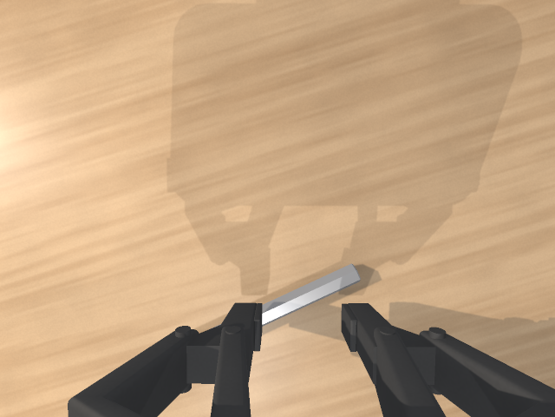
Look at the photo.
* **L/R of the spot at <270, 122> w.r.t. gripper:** Left.
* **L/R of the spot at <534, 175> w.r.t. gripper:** Right.
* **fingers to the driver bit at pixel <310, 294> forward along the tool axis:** 0.8 cm.
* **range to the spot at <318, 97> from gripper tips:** 9.3 cm.
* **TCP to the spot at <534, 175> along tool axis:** 1.7 cm.
